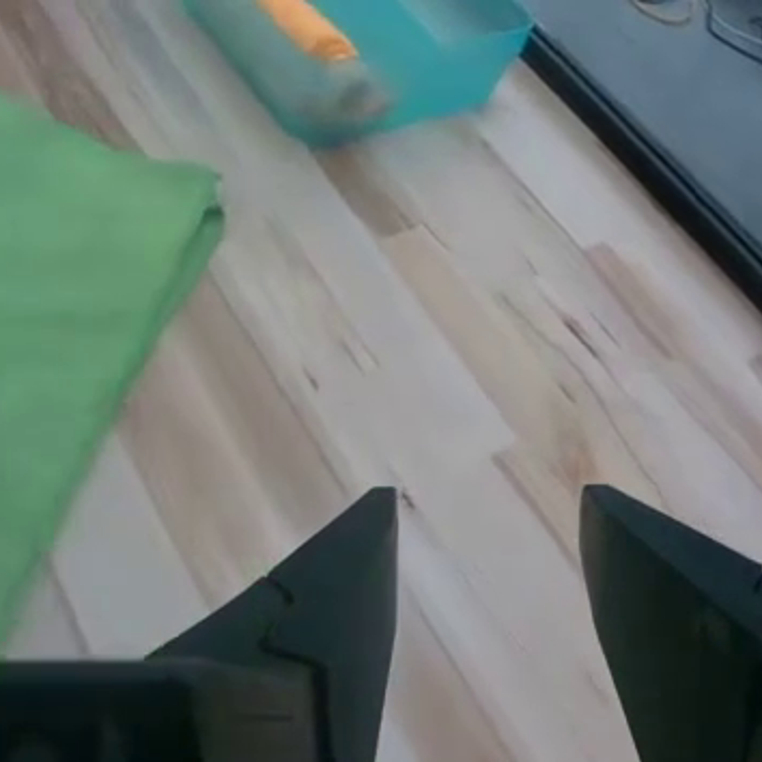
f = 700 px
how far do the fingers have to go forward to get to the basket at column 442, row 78 approximately 42.4 centimeters
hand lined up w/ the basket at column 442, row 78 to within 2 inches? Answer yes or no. no
